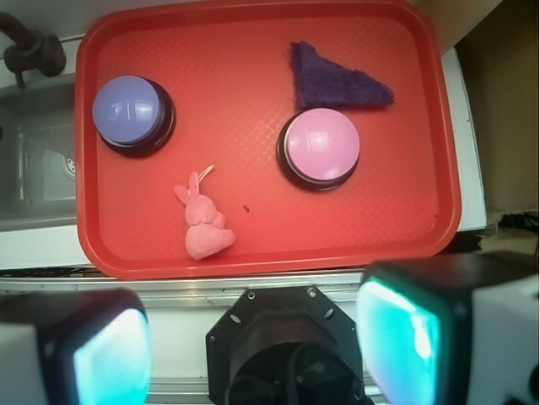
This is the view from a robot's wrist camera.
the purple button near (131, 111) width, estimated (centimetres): 8
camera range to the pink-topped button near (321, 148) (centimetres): 30
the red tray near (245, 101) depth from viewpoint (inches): 13
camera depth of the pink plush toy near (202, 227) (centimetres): 29
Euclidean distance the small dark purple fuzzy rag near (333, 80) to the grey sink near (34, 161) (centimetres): 39
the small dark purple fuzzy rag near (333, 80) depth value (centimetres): 32
